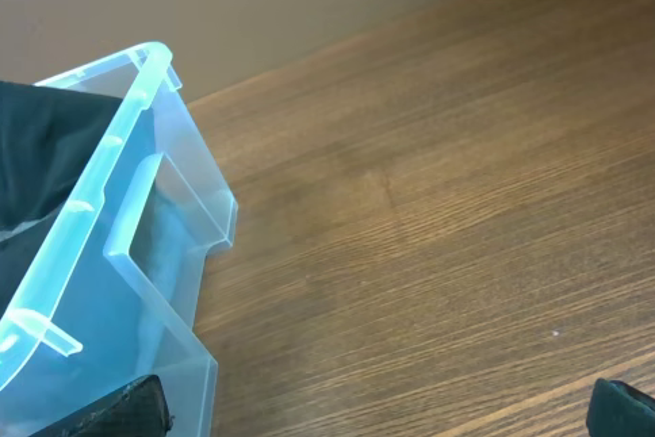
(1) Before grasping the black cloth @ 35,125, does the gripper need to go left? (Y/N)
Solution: Y
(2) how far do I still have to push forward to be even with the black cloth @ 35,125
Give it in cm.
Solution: Roughly 18.6 cm ahead of the tips.
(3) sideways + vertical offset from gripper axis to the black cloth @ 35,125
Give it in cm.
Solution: It's 20.8 cm to the left and 2.5 cm up in the gripper's frame.
